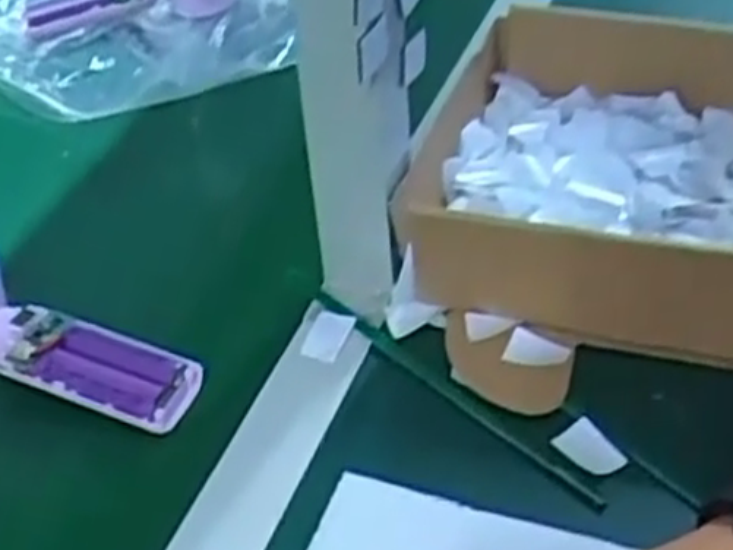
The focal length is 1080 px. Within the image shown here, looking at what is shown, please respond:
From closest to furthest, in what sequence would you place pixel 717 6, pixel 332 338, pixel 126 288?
pixel 332 338 < pixel 126 288 < pixel 717 6

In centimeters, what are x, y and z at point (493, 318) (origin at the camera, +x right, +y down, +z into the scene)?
(6.5, 2.2, 55.2)

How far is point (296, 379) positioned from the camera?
53.9 cm

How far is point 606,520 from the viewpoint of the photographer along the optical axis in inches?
18.12

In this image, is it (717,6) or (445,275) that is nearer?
(445,275)

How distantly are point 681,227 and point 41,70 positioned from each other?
45.3cm

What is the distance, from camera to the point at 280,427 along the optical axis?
20.52 inches

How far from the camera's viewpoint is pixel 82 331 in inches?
21.31

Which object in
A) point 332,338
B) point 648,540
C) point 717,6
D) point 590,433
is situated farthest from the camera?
point 717,6

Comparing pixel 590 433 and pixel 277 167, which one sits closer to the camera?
pixel 590 433

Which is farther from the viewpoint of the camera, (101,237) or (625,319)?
(101,237)

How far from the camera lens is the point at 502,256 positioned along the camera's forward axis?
0.520m

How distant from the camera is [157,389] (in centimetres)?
52.3

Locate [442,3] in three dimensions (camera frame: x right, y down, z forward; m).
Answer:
(0.081, -0.289, 1.152)

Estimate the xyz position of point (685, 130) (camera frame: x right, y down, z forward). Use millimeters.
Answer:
(190, -86, 643)

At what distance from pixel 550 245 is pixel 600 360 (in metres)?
0.070

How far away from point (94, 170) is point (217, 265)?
0.121 metres

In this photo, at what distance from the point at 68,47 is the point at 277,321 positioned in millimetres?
256

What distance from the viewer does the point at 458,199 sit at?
593 millimetres

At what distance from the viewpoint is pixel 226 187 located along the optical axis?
77.6 centimetres

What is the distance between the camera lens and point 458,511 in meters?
0.465

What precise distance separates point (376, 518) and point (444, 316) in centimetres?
13.6

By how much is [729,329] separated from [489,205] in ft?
0.472
